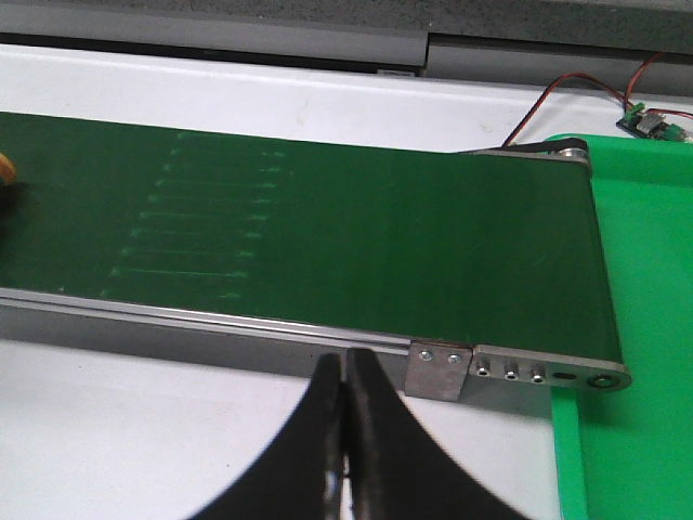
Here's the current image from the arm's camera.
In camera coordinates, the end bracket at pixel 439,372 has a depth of 30.2 cm.
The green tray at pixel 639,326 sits 36.0 cm from the camera.
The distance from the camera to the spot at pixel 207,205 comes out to 34.6 cm.
